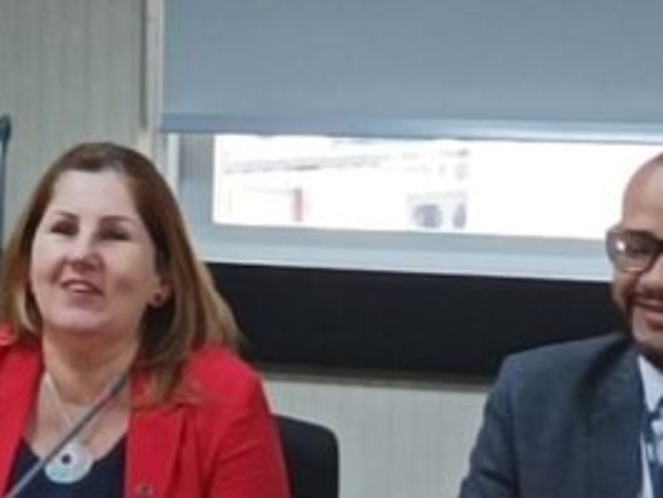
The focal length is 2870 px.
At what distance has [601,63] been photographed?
500 cm

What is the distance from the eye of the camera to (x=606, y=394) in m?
3.35

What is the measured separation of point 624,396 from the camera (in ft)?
11.0

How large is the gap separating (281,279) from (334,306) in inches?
4.3

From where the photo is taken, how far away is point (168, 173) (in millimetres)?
5272

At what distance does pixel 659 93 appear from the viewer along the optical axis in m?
4.98

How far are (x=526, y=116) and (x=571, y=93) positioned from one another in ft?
0.29

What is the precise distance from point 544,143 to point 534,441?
1.79 meters

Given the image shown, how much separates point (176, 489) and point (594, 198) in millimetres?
1853

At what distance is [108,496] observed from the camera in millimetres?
3425

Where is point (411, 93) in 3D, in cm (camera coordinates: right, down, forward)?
(14, -27, 509)

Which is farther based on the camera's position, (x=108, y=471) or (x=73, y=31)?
(x=73, y=31)

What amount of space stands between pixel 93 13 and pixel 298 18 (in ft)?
1.26

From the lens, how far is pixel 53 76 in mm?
5232

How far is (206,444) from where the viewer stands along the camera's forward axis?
11.3 feet

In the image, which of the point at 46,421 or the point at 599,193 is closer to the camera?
the point at 46,421

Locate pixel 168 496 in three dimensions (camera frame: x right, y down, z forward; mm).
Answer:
(-193, 295, 3413)

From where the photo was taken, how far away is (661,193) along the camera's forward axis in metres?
3.29

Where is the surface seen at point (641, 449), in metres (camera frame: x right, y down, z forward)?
(0.35, 0.23, 3.31)

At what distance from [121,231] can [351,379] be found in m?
1.66
